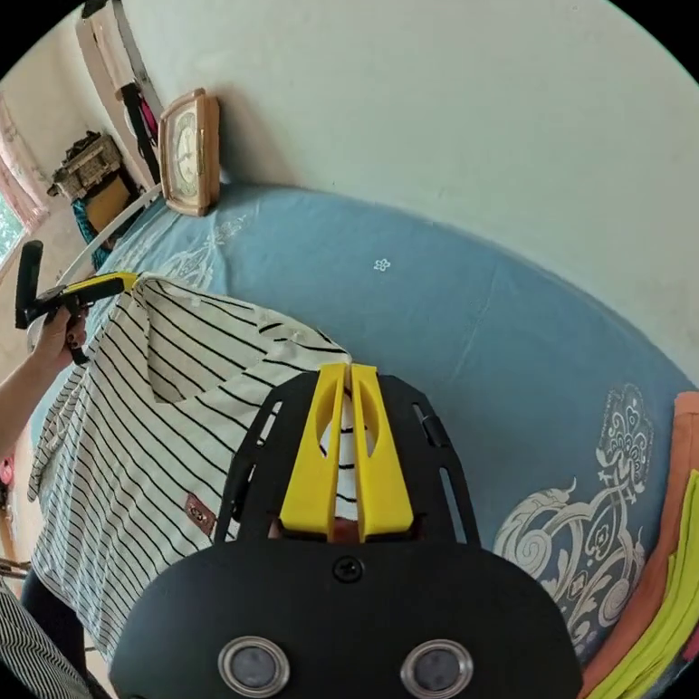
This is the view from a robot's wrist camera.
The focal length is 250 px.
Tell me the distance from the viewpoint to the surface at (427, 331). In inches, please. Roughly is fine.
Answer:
11in.
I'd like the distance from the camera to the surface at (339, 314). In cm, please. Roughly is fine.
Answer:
31cm.
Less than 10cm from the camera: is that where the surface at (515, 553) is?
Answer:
No.
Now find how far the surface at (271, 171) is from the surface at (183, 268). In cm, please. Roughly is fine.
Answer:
33cm.
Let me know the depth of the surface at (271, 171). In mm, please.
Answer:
543mm.
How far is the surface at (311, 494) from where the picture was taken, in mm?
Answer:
61mm.
